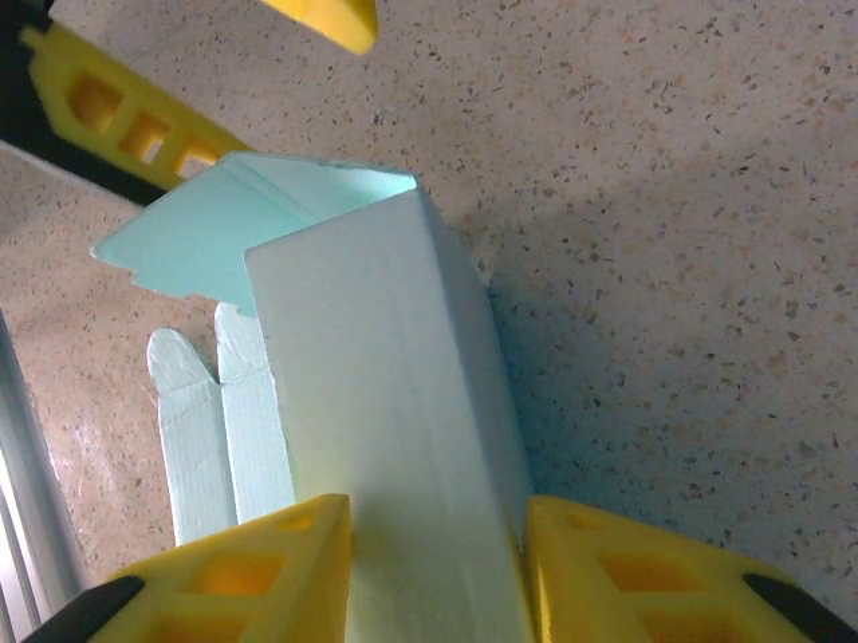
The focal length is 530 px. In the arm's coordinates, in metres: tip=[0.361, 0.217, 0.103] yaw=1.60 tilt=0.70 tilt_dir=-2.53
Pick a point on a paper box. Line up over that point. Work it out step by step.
Paper box: pixel (376, 389)
Where the gripper would land: (438, 521)
Error right in the picture ≈ -0.010 m
Error up in the picture ≈ 0.023 m
Picture right, in the arm's axes = (cos(yaw), sin(yaw)) = (cos(1.60), sin(1.60)) = (-0.029, 1.000)
Picture up, in the arm's axes = (-sin(yaw), cos(yaw)) = (-1.000, -0.029)
Move = error right * picture right + error up * picture up = -0.010 * (-0.029, 1.000) + 0.023 * (-1.000, -0.029) = (-0.023, -0.011) m
New position = tip + move = (0.361, 0.217) + (-0.023, -0.011) = (0.338, 0.206) m
Length of the move = sqrt((-0.023)^2 + (-0.011)^2) = 0.025 m
Lined up before moving (within 0.02 m)? 0.025 >= 0.02, so no
